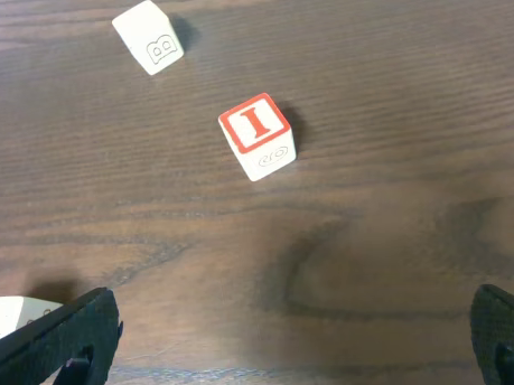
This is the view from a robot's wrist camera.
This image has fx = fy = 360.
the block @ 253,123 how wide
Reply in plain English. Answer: Best guess: 3.1 cm.
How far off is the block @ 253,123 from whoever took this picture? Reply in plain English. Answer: Close to 18.9 cm.
